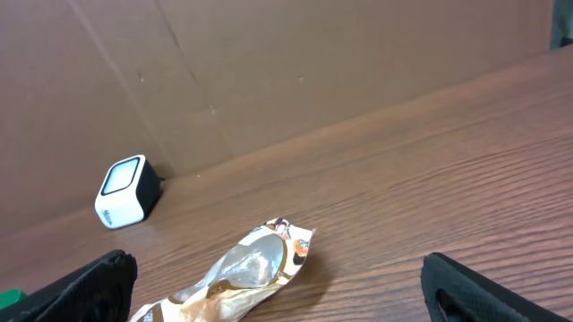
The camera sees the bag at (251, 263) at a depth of 10.9 inches.
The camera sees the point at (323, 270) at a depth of 11.9 inches.
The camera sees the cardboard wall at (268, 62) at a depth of 21.9 inches.
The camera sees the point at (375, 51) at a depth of 21.5 inches.
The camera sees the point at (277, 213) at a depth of 16.4 inches.
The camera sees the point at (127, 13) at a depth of 20.4 inches.
